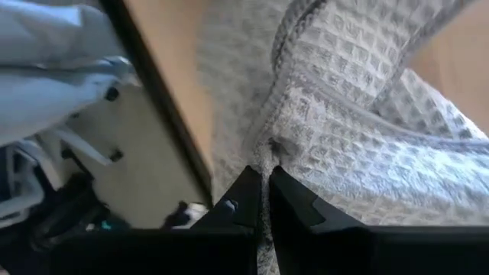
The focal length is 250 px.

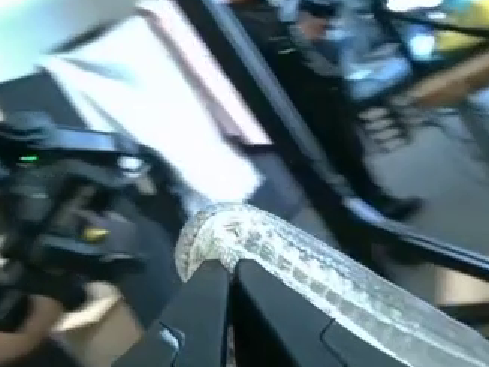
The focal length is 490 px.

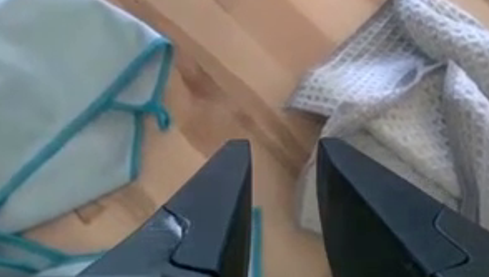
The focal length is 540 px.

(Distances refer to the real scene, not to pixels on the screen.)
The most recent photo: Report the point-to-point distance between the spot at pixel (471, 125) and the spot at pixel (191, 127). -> About 18.4 centimeters.
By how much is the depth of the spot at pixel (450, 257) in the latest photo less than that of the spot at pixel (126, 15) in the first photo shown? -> 8.7 centimeters.
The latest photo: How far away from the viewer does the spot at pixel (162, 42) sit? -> About 38.1 centimeters.
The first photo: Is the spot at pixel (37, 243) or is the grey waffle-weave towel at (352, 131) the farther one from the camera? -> The spot at pixel (37, 243).
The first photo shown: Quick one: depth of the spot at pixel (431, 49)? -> About 10.8 centimeters.
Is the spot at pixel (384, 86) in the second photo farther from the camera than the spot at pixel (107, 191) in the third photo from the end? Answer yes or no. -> Yes.
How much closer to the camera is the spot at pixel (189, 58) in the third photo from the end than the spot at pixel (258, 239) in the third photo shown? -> 21.6 centimeters.
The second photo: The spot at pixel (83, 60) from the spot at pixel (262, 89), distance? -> About 277.8 centimeters.
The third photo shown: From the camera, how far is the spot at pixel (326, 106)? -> About 34.8 centimeters.
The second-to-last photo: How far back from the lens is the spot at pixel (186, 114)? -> About 348.6 centimeters.
